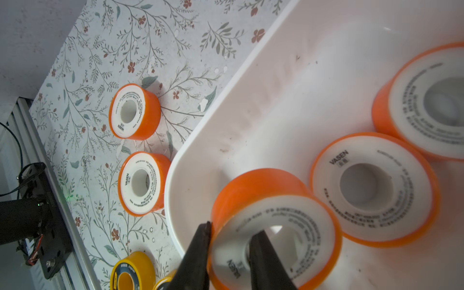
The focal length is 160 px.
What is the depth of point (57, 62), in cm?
36.0
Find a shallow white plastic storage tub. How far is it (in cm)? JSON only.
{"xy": [297, 98], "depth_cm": 16.0}
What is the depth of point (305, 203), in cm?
7.5
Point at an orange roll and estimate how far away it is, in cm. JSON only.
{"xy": [134, 107], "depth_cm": 22.1}
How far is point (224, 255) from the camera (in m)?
0.077
